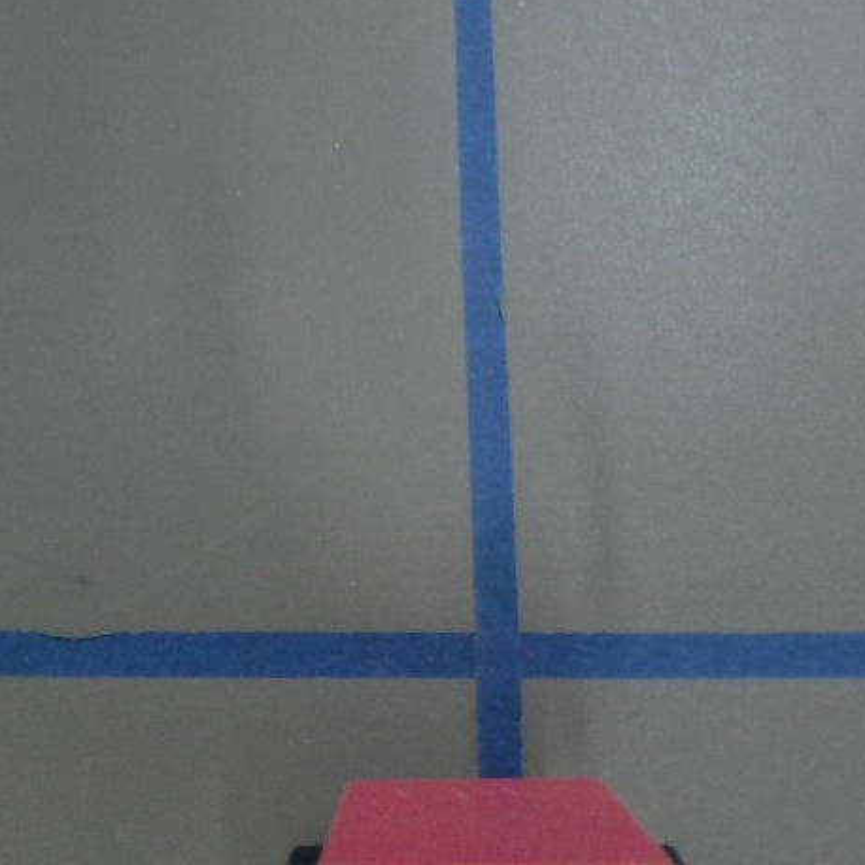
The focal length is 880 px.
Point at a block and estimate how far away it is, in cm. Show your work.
Pixel: (497, 824)
Edge pixels: (333, 821), (637, 821)
Size in the image = 637 − 333 = 304 px
Real size ≈ 5.2 cm
Depth = focal length × real size ÷ size in the image = 880 × 5.2 ÷ 304 = 15.1 cm
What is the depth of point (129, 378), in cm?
21.5
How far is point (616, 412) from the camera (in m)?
0.212
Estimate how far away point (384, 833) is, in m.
0.144
